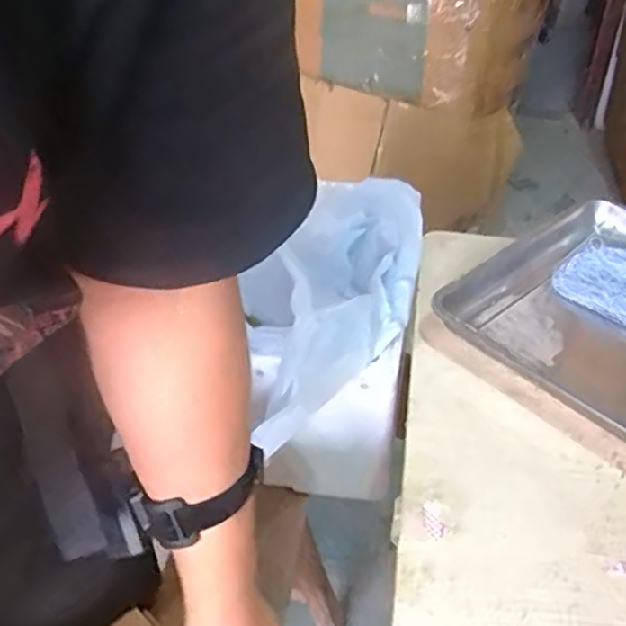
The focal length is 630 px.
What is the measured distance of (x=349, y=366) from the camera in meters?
0.711

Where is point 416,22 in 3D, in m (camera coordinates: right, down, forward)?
(0.250, -0.697, 1.460)

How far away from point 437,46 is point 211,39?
1.352 meters

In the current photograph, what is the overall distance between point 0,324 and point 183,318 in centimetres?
10.3

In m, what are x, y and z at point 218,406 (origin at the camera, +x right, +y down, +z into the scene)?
(-0.056, 0.056, 0.393)

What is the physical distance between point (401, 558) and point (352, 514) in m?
0.829

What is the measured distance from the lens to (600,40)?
2.485m

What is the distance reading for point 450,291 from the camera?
762 millimetres

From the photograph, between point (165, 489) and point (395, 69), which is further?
point (395, 69)

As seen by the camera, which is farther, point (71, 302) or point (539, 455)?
point (539, 455)

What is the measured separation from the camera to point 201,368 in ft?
1.246

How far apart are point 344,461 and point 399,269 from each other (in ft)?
0.877

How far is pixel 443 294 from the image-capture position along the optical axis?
751 millimetres

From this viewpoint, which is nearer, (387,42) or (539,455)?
(539,455)

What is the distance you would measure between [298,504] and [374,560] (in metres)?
0.489

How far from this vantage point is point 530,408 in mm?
684

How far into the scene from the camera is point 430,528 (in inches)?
22.52

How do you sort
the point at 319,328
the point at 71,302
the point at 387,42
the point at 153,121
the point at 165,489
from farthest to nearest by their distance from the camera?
the point at 387,42
the point at 319,328
the point at 165,489
the point at 71,302
the point at 153,121

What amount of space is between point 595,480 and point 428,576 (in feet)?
0.674

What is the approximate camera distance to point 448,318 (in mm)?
727

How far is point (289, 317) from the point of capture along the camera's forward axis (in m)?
0.726

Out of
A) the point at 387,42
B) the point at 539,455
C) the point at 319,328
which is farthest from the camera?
the point at 387,42

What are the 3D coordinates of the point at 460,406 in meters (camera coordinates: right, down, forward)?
(0.166, 0.104, 0.697)
